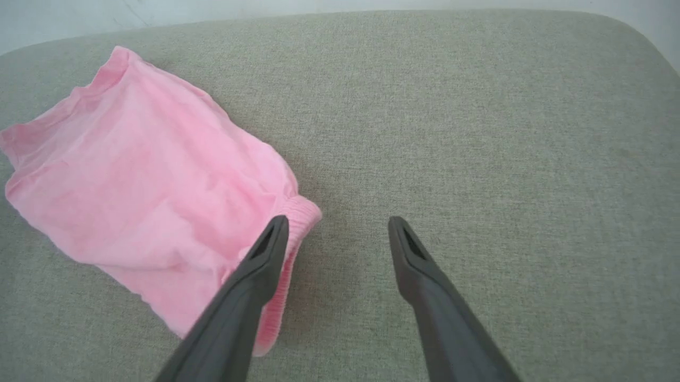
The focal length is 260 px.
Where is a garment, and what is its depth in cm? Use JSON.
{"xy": [152, 189], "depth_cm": 19.9}
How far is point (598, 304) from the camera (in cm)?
15.7
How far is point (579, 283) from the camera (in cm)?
16.2
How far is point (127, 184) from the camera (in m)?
0.204
